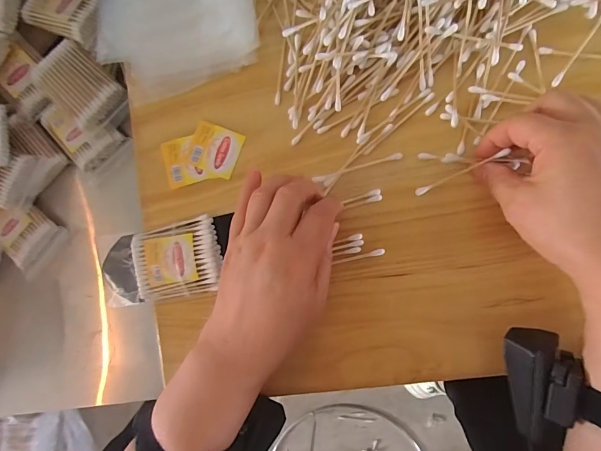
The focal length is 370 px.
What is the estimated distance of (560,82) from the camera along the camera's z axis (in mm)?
279

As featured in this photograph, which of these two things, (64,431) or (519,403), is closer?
(519,403)

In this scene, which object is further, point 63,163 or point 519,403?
point 63,163

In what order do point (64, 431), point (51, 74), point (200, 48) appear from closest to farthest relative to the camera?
point (200, 48) → point (51, 74) → point (64, 431)

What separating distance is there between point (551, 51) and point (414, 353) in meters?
0.254

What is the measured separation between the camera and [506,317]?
0.936ft

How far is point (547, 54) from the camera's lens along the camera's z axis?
0.926 ft

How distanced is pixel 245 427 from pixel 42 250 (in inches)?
11.38

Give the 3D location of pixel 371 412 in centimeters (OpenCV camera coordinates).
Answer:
(15.3, 39.9, 78.4)

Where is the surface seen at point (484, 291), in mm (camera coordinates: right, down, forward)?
(144, 51, 289)

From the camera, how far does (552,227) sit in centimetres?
21.9

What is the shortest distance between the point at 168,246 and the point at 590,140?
29.9 centimetres

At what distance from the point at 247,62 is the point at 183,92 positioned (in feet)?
0.205

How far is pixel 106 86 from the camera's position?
14.09 inches

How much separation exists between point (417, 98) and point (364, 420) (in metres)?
0.718

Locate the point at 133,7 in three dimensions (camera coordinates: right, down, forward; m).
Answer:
(-0.138, -0.180, 0.305)

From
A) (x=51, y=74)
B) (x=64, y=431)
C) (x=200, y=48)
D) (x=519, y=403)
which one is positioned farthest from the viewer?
(x=64, y=431)

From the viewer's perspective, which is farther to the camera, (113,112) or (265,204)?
(113,112)

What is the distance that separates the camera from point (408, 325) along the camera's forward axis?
0.959 ft

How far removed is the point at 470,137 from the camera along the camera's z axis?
0.950 ft

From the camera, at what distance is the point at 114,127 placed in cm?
37.0

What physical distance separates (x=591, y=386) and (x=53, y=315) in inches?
26.25

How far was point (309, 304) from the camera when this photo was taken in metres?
0.250
